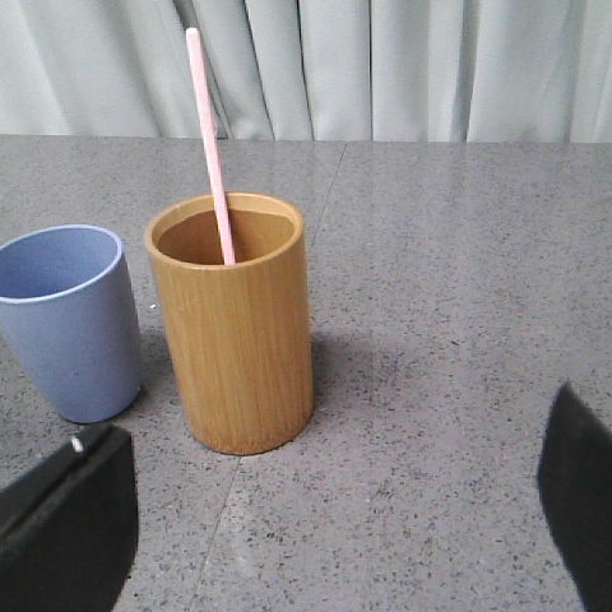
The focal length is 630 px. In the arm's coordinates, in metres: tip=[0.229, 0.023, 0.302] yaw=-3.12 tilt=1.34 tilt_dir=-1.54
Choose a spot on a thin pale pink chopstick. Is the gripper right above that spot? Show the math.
Thin pale pink chopstick: pixel (208, 145)
Spot straight below the gripper: below the image
Gap right in the image: about -0.066 m
Gap up in the image: about 0.247 m
Image right, in the arm's axes = (cos(yaw), sin(yaw)) = (cos(-3.12), sin(-3.12)) = (-1.000, -0.022)
Image up, in the arm's axes = (-sin(yaw), cos(yaw)) = (0.022, -1.000)
Move = gap right * image right + gap up * image up = -0.066 * (-1.000, -0.022) + 0.247 * (0.022, -1.000) = (0.071, -0.246) m
Goal = tip + move = (0.229, 0.023) + (0.071, -0.246) = (0.300, -0.223) m
Length of the move = sqrt(0.071^2 + (-0.246)^2) = 0.256 m
Lined up (within 0.02 m)? 0.256 >= 0.02, so no
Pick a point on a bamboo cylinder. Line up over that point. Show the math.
Bamboo cylinder: pixel (239, 323)
Spot straight below the gripper: below the image
Gap right in the image: about -0.051 m
Gap up in the image: about 0.170 m
Image right, in the arm's axes = (cos(yaw), sin(yaw)) = (cos(-3.12), sin(-3.12)) = (-1.000, -0.022)
Image up, in the arm's axes = (-sin(yaw), cos(yaw)) = (0.022, -1.000)
Move = gap right * image right + gap up * image up = -0.051 * (-1.000, -0.022) + 0.170 * (0.022, -1.000) = (0.055, -0.169) m
Goal = tip + move = (0.229, 0.023) + (0.055, -0.169) = (0.284, -0.146) m
Length of the move = sqrt(0.055^2 + (-0.169)^2) = 0.178 m
Lined up already (within 0.02 m)? 0.178 >= 0.02, so no
